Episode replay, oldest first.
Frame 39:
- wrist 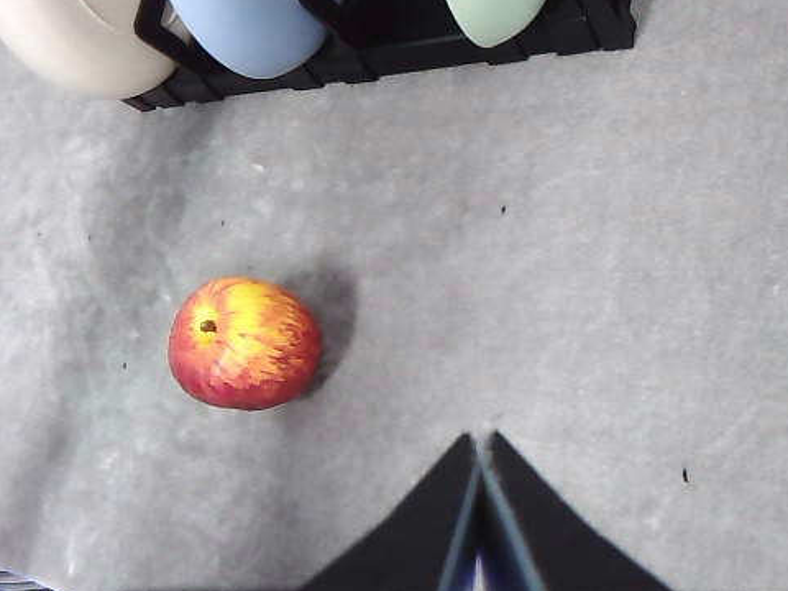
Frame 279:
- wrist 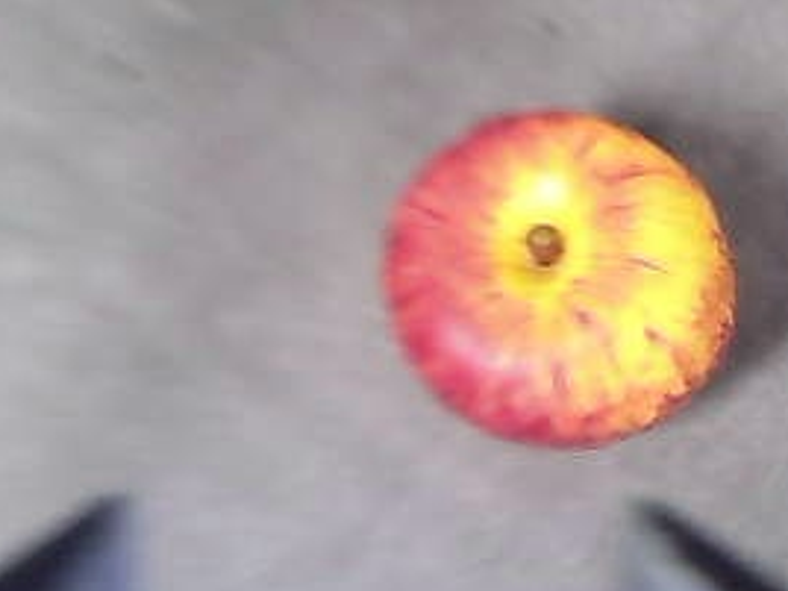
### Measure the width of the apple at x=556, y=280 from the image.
Roughly 2.8 in.

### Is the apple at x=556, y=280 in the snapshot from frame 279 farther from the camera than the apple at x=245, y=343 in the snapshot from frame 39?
No.

